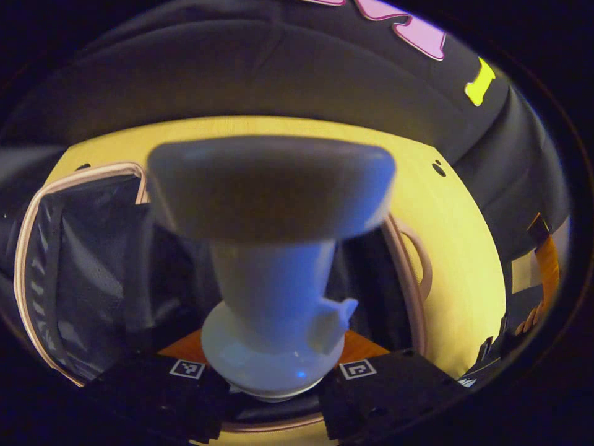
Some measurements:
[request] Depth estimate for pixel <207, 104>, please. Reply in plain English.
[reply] Measured from the camera, pixel <207, 104> is 25.7 centimetres away.
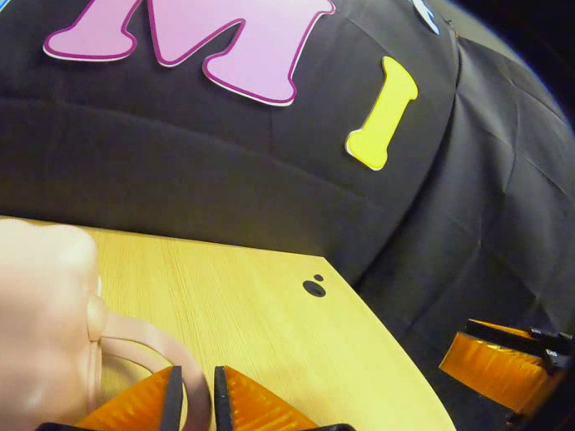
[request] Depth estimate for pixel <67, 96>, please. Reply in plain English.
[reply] Measured from the camera, pixel <67, 96> is 24.8 centimetres away.
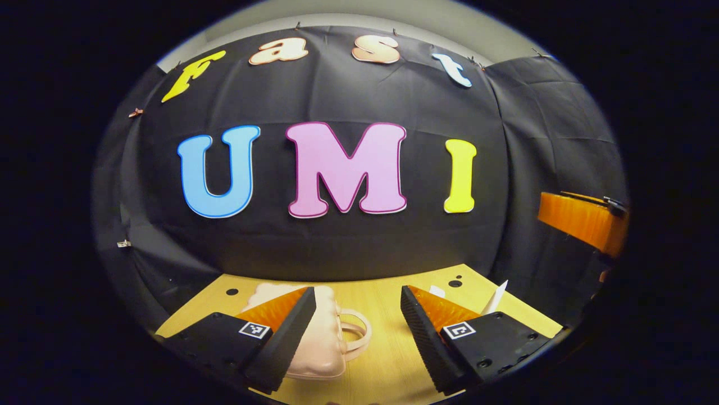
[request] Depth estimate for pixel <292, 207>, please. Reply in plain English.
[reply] Measured from the camera, pixel <292, 207> is 51.5 centimetres away.
